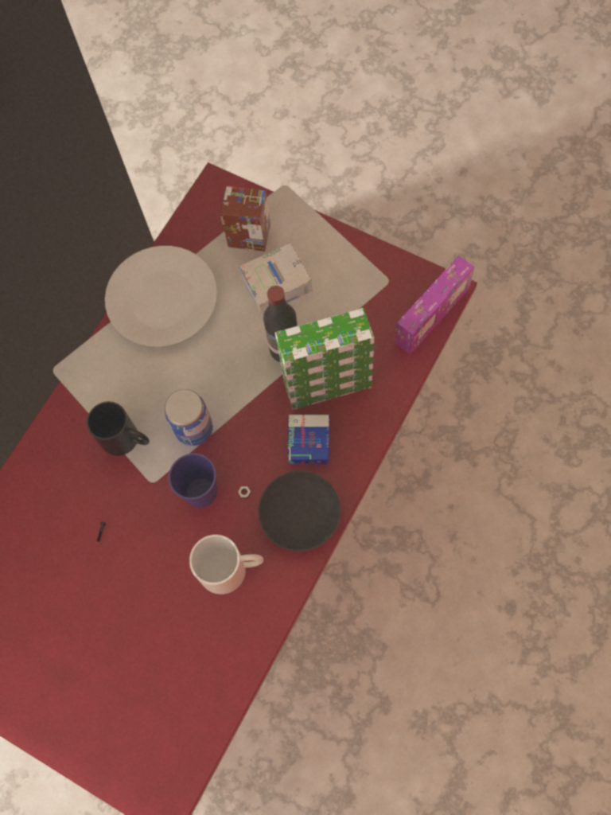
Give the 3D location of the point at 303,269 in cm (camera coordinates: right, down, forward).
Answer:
(-0.4, -26.8, 181.4)

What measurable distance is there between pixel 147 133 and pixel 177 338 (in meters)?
1.32

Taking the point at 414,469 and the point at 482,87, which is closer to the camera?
the point at 414,469

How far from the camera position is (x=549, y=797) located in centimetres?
217.4

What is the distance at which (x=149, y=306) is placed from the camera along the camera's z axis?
184.5cm

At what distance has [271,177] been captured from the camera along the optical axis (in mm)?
2805

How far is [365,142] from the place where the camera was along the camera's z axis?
2.83m

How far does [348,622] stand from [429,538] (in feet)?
0.98

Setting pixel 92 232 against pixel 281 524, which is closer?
pixel 281 524

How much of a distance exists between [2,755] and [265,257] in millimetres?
1382

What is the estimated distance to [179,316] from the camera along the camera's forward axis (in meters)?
1.83

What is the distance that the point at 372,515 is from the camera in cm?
242.8

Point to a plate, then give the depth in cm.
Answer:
(161,296), 185.1 cm

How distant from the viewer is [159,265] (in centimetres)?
187.2

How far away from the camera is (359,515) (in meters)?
2.43

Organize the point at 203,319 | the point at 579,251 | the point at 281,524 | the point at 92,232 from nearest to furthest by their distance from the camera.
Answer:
the point at 281,524 < the point at 203,319 < the point at 92,232 < the point at 579,251

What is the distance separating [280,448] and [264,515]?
0.448 ft

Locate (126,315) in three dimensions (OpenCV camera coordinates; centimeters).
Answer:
(-35.2, -18.0, 183.4)
